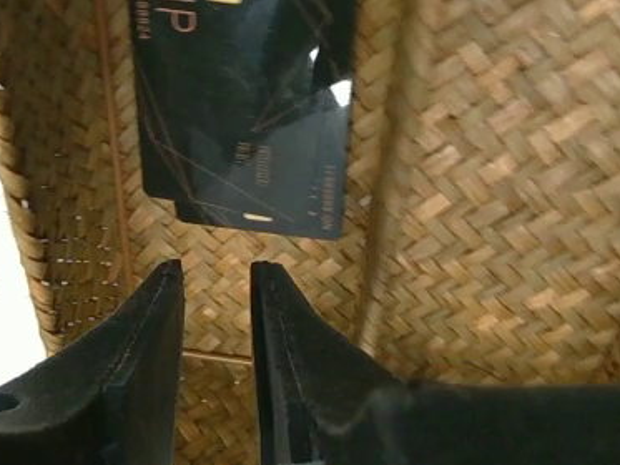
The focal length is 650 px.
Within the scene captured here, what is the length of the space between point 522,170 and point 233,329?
0.117 meters

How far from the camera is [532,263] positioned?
0.207 meters

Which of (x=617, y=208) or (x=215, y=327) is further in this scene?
(x=215, y=327)

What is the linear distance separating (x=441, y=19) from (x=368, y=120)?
0.111ft

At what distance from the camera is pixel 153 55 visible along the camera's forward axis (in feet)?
0.566

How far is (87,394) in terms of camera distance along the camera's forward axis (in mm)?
78

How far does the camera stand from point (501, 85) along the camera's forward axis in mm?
171

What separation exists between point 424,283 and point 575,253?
4.6cm

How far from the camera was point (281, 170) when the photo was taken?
0.632ft

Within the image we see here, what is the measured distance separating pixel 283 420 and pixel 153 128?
0.413 feet

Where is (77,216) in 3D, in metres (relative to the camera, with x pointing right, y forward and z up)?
(-0.063, 0.173, 0.004)

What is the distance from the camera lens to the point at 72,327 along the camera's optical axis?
17.5 cm

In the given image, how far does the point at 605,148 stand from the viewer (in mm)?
180

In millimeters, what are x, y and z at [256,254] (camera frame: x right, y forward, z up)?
(-18, 218, -7)

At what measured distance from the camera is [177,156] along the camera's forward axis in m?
0.194

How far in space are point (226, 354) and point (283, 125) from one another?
10.5 cm

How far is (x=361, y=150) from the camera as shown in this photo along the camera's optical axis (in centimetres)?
18.8

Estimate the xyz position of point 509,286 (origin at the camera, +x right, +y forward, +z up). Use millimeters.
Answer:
(63, 215, -17)

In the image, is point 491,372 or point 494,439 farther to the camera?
point 491,372

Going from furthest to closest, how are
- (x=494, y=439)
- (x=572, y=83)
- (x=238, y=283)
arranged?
1. (x=238, y=283)
2. (x=572, y=83)
3. (x=494, y=439)

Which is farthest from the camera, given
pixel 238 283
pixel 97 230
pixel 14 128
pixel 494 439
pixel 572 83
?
pixel 238 283

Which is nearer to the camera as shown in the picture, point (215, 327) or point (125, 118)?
point (125, 118)

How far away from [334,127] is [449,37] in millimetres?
38
